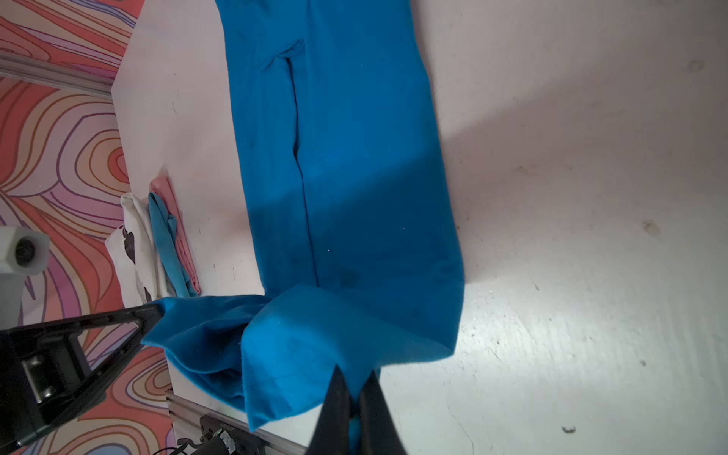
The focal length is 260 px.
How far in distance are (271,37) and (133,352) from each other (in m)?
0.283

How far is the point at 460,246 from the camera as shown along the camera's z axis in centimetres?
18.4

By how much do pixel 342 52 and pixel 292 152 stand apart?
9.9 cm

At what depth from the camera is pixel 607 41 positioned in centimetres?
13.1

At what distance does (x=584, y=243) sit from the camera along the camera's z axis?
144mm

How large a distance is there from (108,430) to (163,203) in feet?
1.582

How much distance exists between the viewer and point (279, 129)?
276mm

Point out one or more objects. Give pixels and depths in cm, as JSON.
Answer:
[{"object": "lighter blue t-shirt", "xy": [163, 236], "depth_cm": 43.3}]

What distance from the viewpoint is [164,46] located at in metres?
0.430

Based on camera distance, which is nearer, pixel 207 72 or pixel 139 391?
pixel 207 72

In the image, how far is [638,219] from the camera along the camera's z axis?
131mm

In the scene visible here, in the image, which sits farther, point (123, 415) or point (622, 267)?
point (123, 415)

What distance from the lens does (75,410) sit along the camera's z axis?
171 millimetres

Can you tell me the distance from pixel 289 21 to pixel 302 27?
1.5 centimetres

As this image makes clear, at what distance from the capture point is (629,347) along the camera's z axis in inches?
5.42

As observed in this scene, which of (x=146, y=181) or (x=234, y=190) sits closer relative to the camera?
(x=234, y=190)

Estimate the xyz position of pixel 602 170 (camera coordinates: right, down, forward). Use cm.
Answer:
(13.6, -2.9, 13.7)

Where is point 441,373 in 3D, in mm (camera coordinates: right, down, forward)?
(73, 109, 202)
